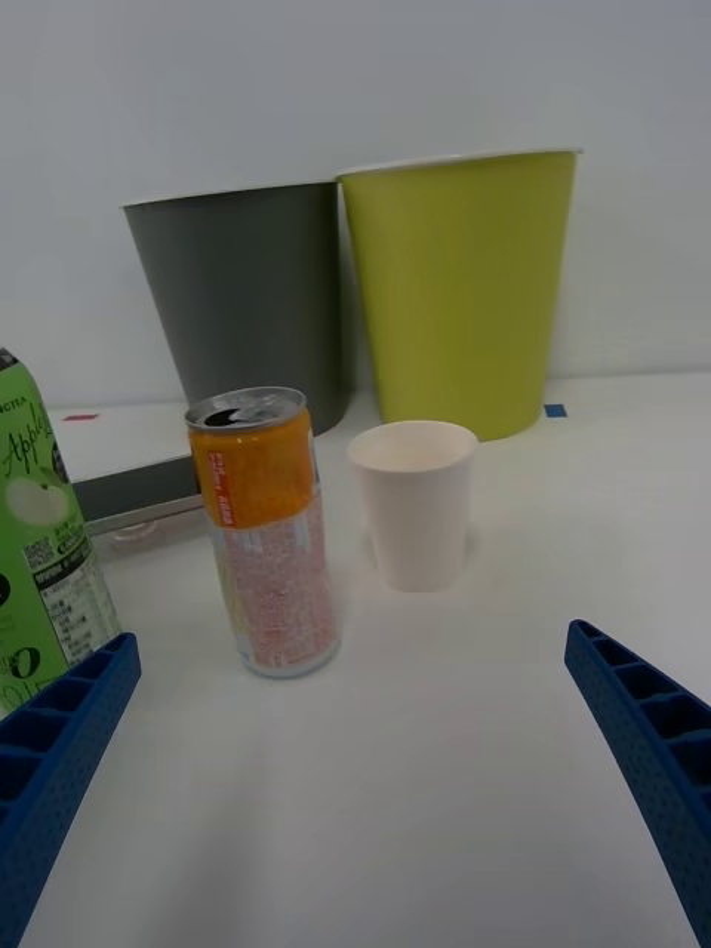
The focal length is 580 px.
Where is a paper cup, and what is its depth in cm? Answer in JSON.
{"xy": [414, 501], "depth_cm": 29.9}
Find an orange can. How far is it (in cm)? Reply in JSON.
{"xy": [268, 531], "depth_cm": 24.6}
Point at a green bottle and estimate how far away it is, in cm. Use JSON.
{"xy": [46, 533], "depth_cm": 23.5}
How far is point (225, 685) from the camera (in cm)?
28.8
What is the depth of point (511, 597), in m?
0.325
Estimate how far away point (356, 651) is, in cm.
30.0
